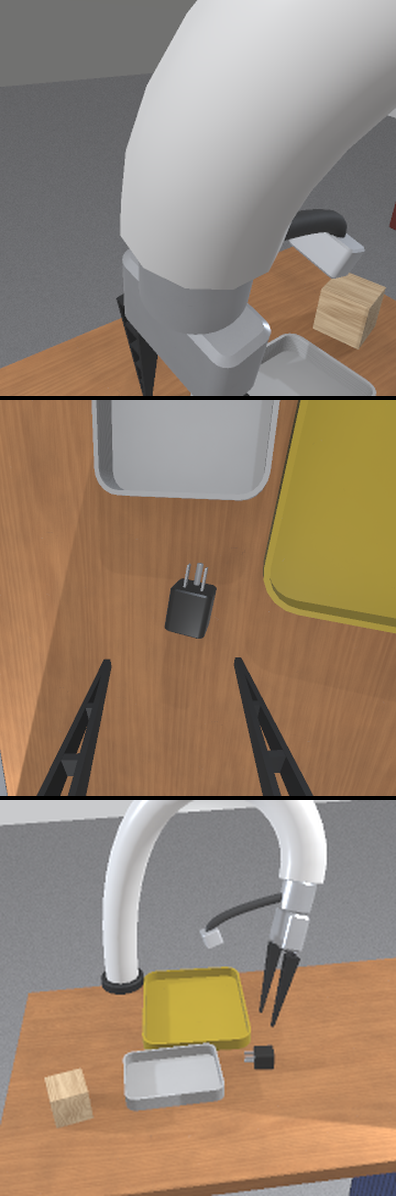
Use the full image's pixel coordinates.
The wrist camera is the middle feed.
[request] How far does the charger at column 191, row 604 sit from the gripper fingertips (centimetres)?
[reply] 6.2 centimetres
